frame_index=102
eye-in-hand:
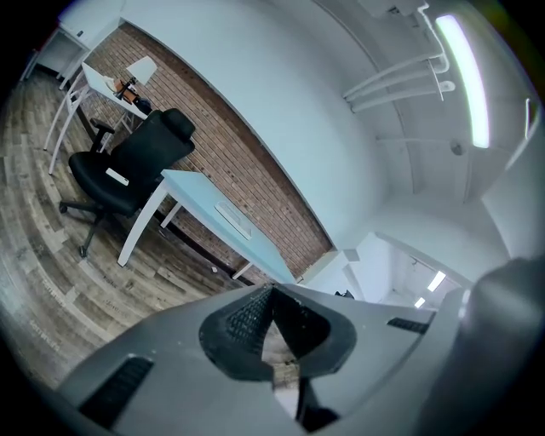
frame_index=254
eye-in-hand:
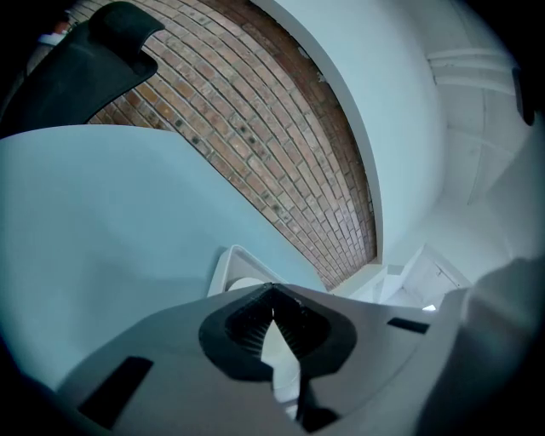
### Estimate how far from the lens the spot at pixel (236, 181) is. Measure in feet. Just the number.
2.1

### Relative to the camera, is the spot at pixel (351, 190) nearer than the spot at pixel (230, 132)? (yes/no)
No

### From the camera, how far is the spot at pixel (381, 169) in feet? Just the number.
2.1

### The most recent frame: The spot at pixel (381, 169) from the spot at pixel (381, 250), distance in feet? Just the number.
3.6

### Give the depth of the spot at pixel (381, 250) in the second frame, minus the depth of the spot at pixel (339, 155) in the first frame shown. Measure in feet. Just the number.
-1.1

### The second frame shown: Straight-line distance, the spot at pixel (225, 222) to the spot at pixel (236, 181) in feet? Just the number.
1.2

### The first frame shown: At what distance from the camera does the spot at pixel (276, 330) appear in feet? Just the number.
5.0

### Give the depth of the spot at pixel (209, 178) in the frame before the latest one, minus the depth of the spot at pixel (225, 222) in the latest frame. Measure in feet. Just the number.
3.3

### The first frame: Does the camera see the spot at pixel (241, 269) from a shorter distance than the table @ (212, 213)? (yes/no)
No

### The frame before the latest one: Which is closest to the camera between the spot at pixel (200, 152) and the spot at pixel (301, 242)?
spot at pixel (200, 152)

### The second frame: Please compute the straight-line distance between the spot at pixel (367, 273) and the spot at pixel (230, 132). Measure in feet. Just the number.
7.1

